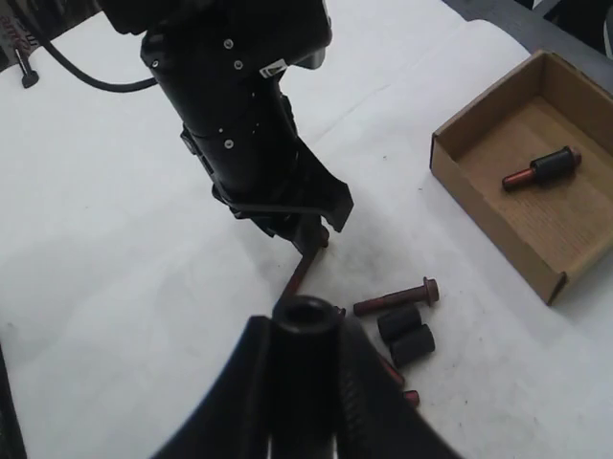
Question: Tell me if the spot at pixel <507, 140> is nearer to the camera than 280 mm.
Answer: No

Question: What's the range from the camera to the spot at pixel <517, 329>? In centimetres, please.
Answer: About 35.2 cm

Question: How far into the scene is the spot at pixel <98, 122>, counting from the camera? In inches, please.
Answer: About 20.9 in

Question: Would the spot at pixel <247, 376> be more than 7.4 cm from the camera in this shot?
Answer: Yes

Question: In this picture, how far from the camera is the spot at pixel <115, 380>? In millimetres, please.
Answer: About 398 mm

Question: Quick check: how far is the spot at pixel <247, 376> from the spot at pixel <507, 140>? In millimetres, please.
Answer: About 395 mm

